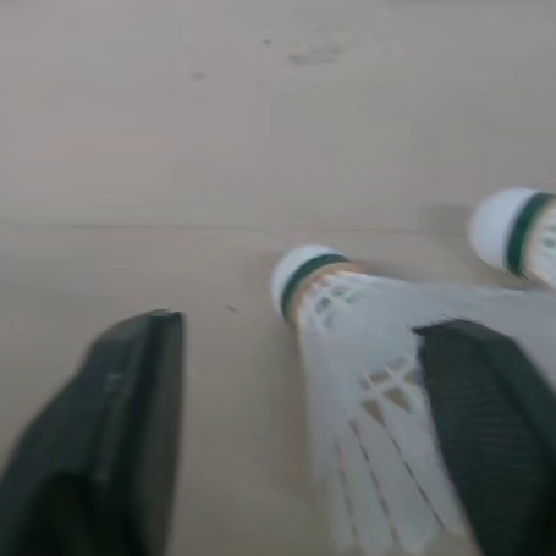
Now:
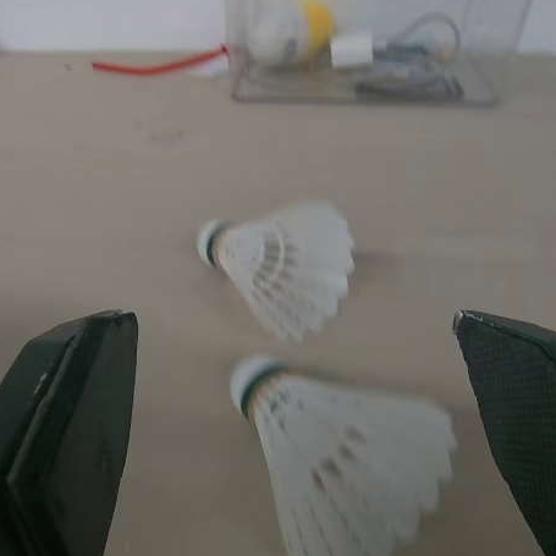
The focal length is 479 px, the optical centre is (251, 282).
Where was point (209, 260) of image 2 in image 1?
[517, 271]
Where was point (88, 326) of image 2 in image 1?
on the gripper
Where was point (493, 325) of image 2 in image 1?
on the gripper
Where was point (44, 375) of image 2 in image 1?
on the gripper
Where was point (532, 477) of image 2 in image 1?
on the gripper
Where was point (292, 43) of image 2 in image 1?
out of view
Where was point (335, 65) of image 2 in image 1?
out of view
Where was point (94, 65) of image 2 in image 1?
out of view
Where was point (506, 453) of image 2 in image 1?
on the gripper
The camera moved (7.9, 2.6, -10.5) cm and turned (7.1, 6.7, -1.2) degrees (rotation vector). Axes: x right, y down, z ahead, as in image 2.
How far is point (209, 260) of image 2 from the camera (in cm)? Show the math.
Same point in image 1: (517, 271)
Lens distortion: small
With the camera's turn undone = (517, 271) rotated by (-7.1, -6.7, 1.2) degrees = (449, 334)
Shift in x = 449 - 209 = 240 px
Pixels from centre = 449 - 251 = 198 px
Depth = (focal length * move right - pixels from centre * move ahead) / shift = (479 * 7.9 - 198 * (-10.5)) / 240 = (3784.1 - (-2079)) / 240 = 5863.1 / 240 = 24.4 cm
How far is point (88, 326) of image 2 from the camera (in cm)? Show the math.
Same point in image 1: it moves with the camera, so can't triangulate
Depth by eye: about 7.8 cm
